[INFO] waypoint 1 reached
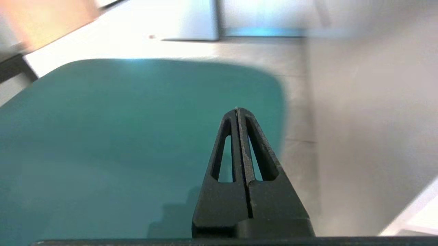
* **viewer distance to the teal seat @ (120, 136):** 0.253 m
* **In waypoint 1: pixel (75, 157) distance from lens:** 0.237 m
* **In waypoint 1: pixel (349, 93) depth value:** 0.561 m
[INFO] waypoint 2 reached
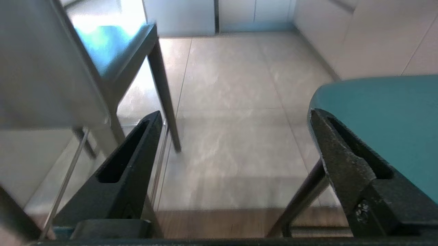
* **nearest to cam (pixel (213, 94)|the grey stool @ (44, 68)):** the grey stool @ (44, 68)
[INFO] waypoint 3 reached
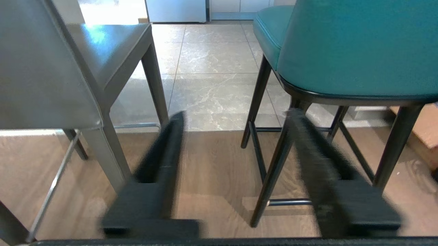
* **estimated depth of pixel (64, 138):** 1.079 m
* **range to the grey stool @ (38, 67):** 0.279 m
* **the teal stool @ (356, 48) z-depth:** 0.331 m
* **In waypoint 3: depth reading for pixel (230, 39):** 2.106 m
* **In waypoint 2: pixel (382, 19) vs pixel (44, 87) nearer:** pixel (44, 87)
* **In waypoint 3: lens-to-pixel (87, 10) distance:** 2.744 m
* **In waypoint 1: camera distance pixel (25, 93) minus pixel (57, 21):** -2.036 m
